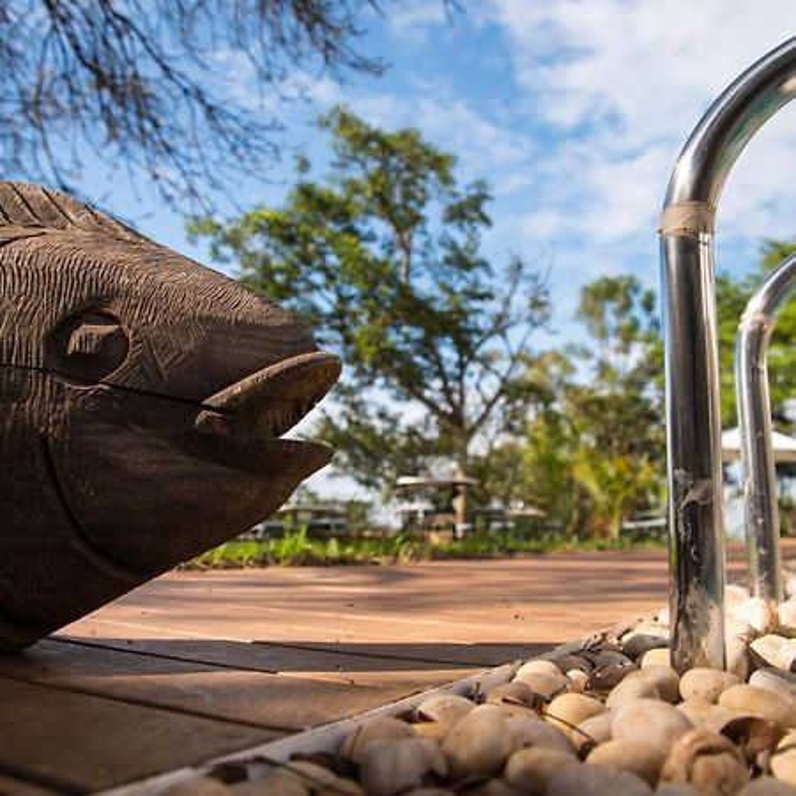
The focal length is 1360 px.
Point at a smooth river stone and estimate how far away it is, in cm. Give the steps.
Pixel: (650, 722)
Edges: (612, 720), (692, 726)
Size in pixels = √((692 − 612)² + (726 − 720)²) = 80 px
Physical size ≈ 5.7 cm
Distance from the camera = focal length × physical size / size in pixels = 1360 × 5.7 / 80 = 96.9 cm
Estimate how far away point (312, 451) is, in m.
1.162
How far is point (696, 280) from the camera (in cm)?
117.5
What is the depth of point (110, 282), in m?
1.146
